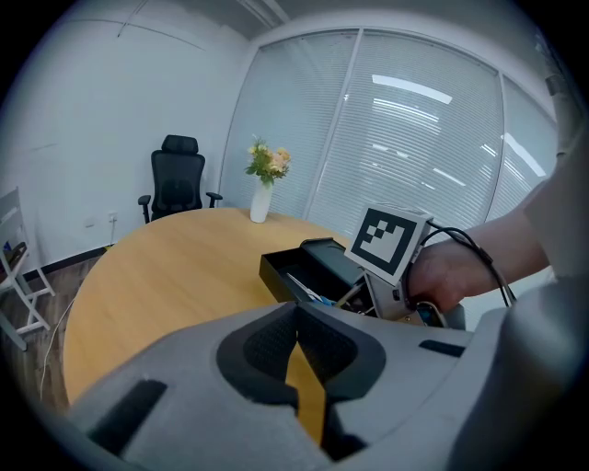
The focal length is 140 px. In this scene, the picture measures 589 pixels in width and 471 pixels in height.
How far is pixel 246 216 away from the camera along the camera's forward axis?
0.612 metres

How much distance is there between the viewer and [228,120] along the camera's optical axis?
1192mm

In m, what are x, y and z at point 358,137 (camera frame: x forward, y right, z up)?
(0.709, 0.397, 0.600)

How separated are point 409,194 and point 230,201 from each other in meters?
1.564

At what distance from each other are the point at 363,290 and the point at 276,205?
1044 mm

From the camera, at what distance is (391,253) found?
110 millimetres

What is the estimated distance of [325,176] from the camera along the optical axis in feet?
2.857

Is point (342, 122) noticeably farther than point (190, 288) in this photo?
Yes

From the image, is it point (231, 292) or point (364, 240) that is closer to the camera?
point (364, 240)

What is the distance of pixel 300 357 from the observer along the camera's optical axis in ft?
0.551

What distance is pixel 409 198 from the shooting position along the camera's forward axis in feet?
2.145

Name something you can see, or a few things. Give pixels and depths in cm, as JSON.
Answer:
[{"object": "table", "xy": [166, 268], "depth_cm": 22.7}]

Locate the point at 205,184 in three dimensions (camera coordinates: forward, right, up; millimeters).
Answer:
(1474, -1078, 613)

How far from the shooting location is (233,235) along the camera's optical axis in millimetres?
434

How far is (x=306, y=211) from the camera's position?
0.981 m

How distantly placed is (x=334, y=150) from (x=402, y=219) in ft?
2.919

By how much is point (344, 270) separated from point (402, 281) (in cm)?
19.8

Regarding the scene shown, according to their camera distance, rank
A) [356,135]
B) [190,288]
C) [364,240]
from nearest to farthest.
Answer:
[364,240]
[190,288]
[356,135]
